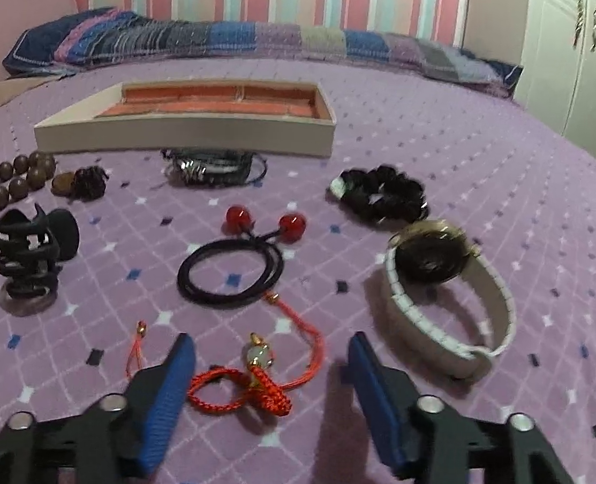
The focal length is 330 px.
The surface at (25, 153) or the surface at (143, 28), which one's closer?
surface at (25, 153)
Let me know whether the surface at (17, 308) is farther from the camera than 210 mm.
Nope.
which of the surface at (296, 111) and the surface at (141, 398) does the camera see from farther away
surface at (296, 111)
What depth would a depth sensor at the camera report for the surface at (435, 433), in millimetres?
63
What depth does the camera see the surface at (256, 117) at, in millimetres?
282
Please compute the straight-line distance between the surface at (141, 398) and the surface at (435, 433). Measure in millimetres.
75
